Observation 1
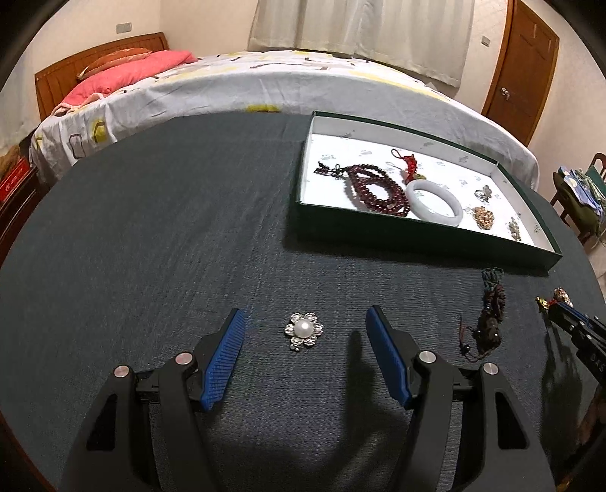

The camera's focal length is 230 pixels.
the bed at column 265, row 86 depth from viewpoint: 0.41 m.
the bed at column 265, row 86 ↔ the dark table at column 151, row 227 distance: 0.42 m.
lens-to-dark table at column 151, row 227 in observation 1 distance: 0.17 m.
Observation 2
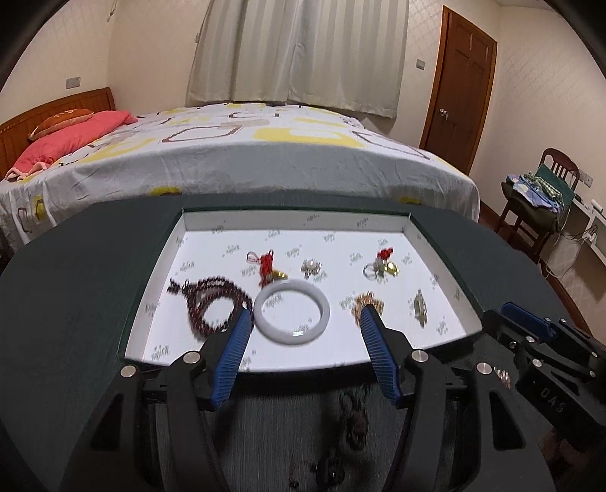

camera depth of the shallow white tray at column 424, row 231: 0.29 m.
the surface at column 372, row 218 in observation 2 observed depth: 0.32 m.
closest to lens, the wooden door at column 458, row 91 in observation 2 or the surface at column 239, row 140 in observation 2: The surface at column 239, row 140 in observation 2.
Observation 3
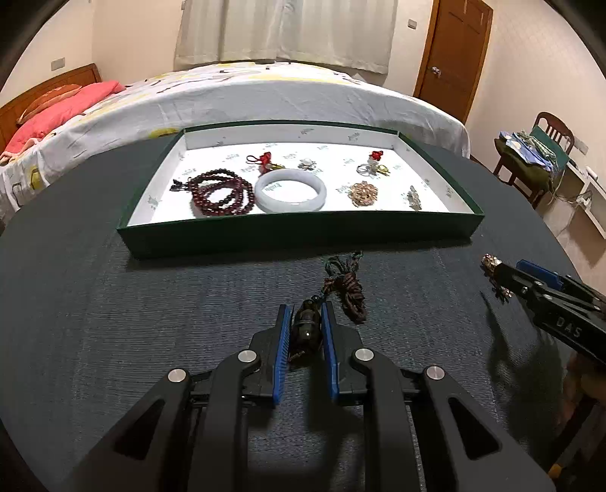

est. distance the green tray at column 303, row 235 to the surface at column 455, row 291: 0.13 m.
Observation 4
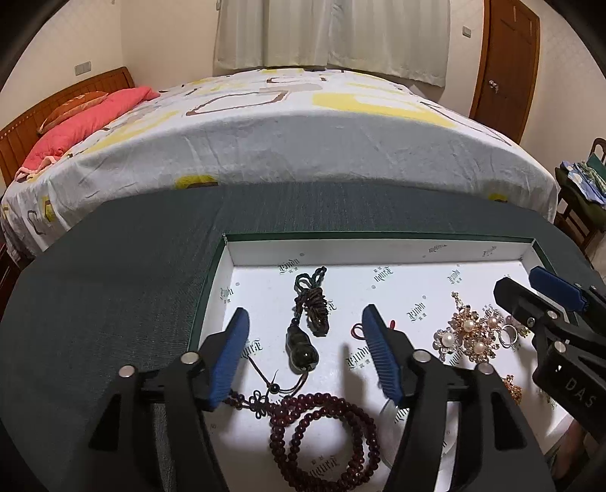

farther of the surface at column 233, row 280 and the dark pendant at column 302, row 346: The surface at column 233, row 280.
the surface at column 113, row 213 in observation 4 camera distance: 0.28 m.
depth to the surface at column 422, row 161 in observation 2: 0.49 m.
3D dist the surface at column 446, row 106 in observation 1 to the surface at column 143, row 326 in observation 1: 0.64 m.
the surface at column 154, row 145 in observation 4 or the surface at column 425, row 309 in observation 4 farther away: The surface at column 154, row 145 in observation 4.
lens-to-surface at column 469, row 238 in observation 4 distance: 0.17 m.
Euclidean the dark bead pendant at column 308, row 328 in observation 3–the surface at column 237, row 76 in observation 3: 0.73 m.
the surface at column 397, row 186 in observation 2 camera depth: 0.50 m.
